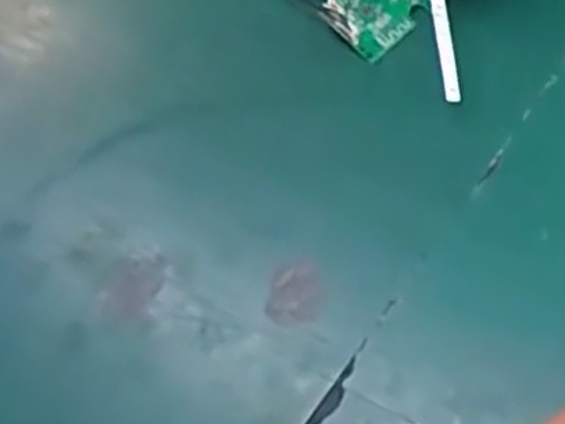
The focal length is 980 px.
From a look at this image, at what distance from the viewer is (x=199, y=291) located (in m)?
0.365

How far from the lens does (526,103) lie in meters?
0.368

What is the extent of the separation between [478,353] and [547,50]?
0.421ft

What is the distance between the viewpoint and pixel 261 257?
14.34 inches

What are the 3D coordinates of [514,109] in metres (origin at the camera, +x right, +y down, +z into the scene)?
(0.089, -0.040, 0.368)

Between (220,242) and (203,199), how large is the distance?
24mm

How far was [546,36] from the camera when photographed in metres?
0.380

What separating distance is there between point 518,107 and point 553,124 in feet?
0.050

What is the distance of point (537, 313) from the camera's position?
329 mm

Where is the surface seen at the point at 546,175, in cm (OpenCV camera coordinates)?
(9.7, -1.3, 35.1)

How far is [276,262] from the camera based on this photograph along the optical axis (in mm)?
362

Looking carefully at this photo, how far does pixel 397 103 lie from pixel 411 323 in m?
0.090

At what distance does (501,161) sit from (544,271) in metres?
0.048

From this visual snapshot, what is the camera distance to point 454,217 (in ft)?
1.160

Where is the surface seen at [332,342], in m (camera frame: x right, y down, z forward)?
(0.018, 0.045, 0.343)

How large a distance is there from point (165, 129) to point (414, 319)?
133 millimetres

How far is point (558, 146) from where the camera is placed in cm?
35.5

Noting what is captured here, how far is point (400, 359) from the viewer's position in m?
0.337
